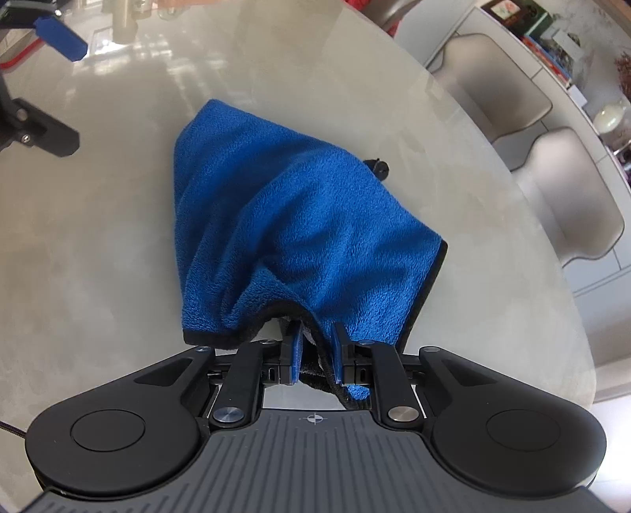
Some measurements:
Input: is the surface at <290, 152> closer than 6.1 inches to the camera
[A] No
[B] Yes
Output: [A] No
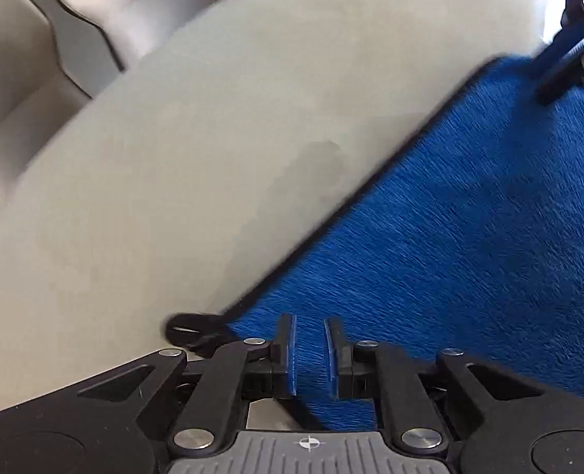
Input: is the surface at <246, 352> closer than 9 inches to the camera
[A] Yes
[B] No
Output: [A] Yes
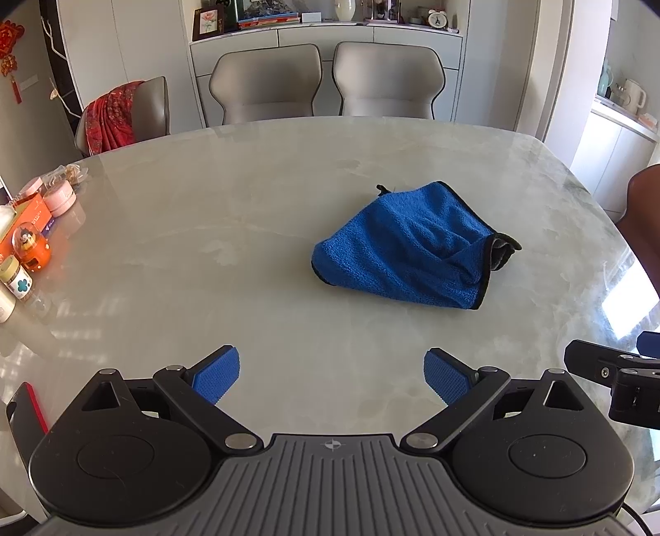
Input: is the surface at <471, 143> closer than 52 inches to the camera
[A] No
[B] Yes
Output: [B] Yes
